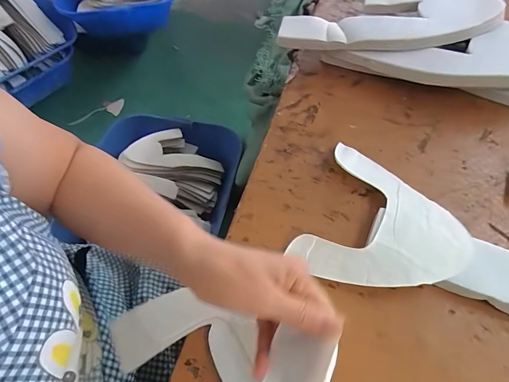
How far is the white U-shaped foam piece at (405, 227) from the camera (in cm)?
36.0
